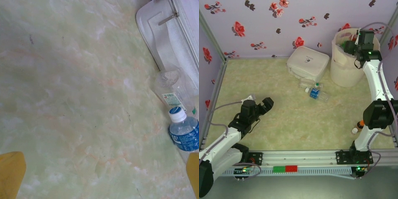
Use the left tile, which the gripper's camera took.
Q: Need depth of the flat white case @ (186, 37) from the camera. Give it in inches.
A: 12.6 in.
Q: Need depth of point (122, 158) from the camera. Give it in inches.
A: 9.8 in.
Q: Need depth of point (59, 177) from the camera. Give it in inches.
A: 7.1 in.
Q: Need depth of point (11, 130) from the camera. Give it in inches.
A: 6.2 in.
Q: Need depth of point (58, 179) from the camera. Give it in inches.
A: 7.0 in.
